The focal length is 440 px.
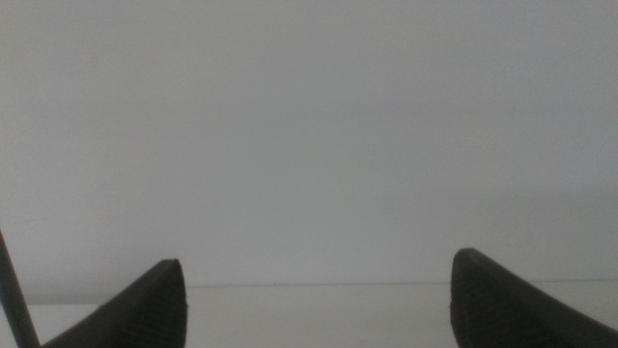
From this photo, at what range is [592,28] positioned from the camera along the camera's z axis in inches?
22.29

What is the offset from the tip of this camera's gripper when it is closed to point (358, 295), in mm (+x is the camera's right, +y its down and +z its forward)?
(67, 160, 574)

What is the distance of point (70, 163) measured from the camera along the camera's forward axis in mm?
622

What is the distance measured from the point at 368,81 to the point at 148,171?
336 millimetres

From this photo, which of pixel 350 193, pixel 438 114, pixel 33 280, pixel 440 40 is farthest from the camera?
pixel 33 280

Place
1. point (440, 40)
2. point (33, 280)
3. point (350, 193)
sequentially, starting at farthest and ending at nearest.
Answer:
point (33, 280), point (350, 193), point (440, 40)

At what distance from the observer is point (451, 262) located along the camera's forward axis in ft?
2.306

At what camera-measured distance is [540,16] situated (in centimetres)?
56.0

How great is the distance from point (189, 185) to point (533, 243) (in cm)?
53.8

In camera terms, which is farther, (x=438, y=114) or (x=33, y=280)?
(x=33, y=280)

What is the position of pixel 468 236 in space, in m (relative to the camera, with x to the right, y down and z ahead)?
(0.242, 0.094, 0.684)

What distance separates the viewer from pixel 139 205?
2.131ft

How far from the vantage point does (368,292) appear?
69.9 centimetres

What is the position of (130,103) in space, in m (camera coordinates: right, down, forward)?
(-0.246, -0.097, 0.591)

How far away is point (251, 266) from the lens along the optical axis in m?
0.696

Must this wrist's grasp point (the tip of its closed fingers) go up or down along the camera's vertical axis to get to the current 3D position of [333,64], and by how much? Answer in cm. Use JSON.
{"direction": "up", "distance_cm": 17.6}

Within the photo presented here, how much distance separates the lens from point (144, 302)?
0.092 m

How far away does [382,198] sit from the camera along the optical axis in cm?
65.5

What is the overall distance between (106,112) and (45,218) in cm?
20.1

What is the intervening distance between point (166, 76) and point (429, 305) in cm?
50.3

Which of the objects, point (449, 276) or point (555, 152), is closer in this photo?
point (555, 152)

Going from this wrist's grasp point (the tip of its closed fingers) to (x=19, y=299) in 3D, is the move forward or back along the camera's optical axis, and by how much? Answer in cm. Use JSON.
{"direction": "forward", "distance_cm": 29.0}

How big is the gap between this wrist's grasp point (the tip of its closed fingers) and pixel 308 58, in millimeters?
490

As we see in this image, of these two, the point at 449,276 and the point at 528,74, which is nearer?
the point at 528,74

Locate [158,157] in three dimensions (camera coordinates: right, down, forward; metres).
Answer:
(-0.219, -0.027, 0.620)

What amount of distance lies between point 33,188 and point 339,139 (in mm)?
448
